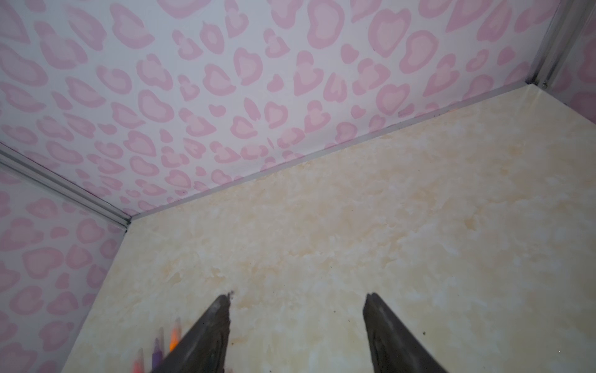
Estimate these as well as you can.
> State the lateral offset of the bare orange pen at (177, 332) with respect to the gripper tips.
9.1 inches left
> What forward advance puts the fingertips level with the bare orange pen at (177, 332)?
7.3 inches
